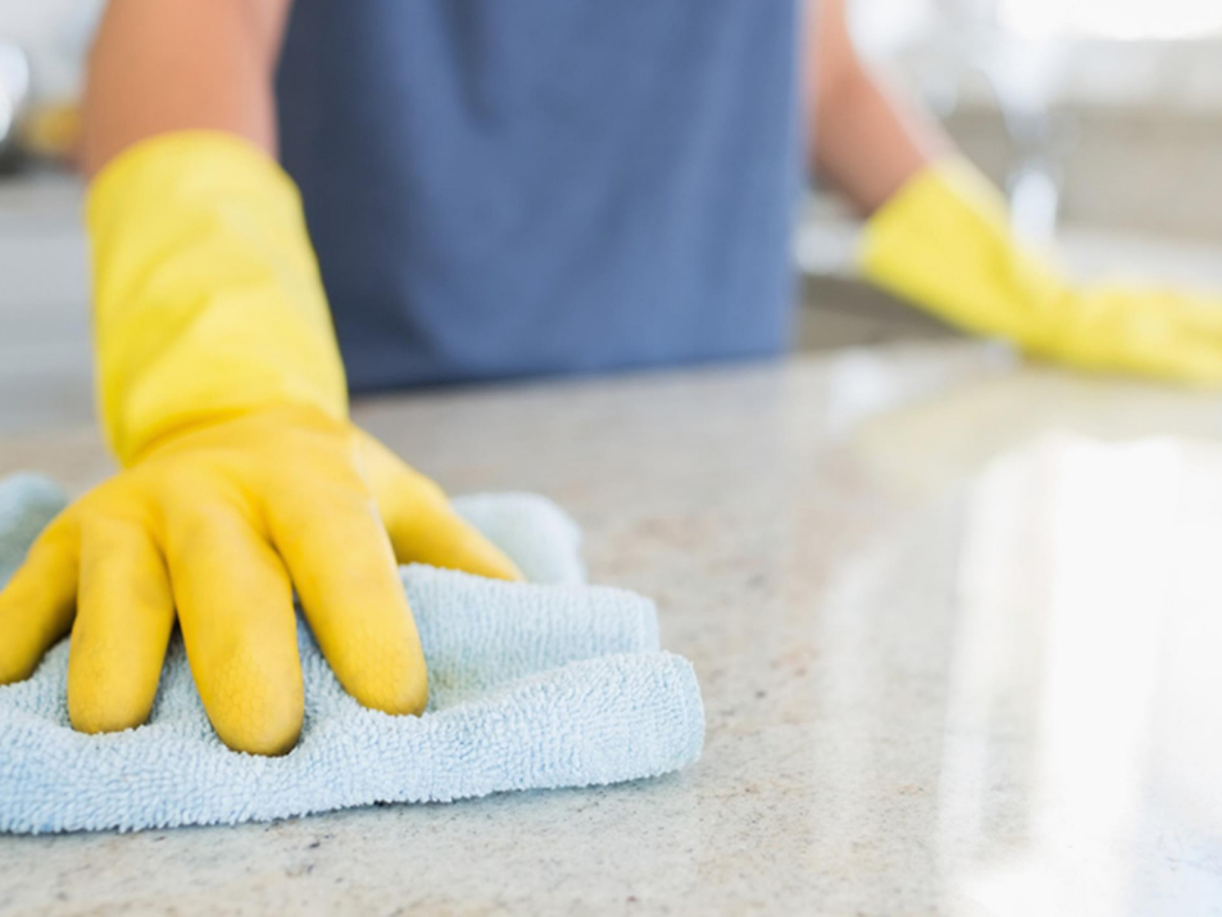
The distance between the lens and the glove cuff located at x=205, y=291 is 75.6 cm.
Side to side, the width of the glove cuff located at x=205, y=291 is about 12.0 cm.
